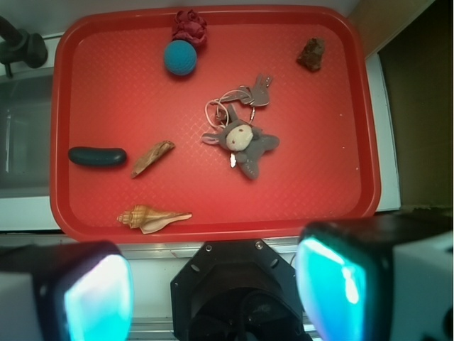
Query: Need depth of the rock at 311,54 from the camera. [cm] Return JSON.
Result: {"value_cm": 29.0}
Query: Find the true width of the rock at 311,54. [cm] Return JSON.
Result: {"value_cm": 2.9}
